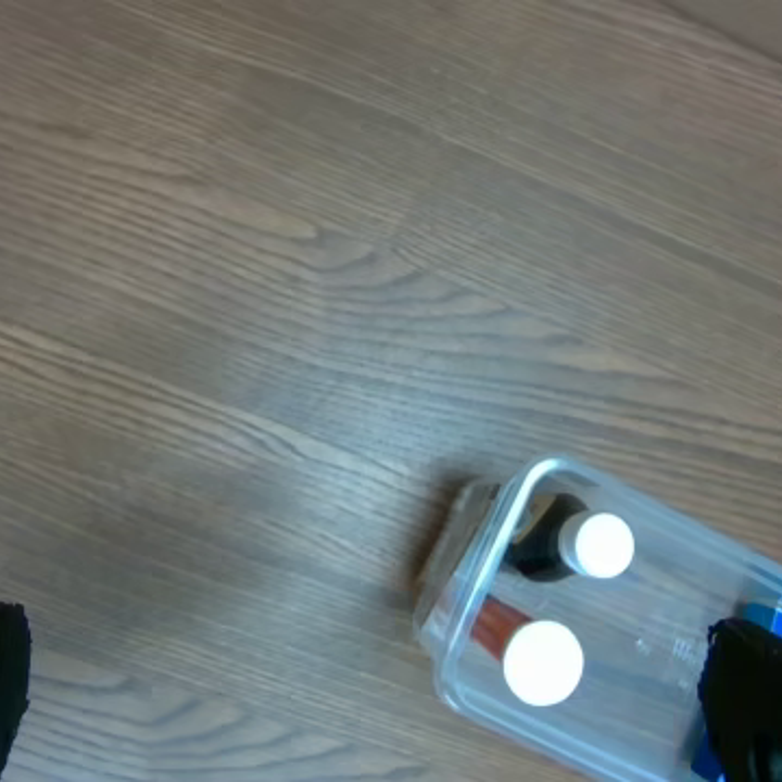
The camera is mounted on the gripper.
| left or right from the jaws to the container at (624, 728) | Right |
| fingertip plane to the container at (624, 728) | 23.5 cm |
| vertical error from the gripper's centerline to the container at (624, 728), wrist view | 31.5 cm down |
